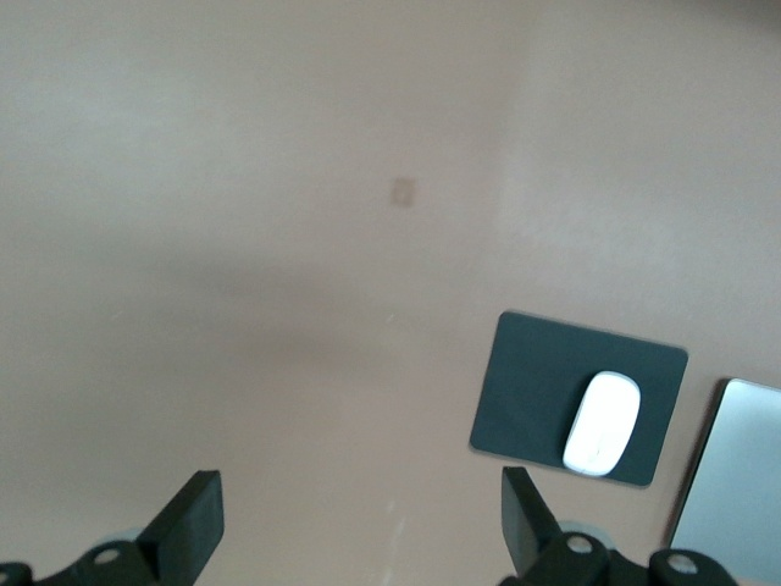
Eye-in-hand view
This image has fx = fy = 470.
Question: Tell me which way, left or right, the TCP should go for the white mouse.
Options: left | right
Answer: right

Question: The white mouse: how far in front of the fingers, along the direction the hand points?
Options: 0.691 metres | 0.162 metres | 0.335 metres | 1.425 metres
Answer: 0.335 metres

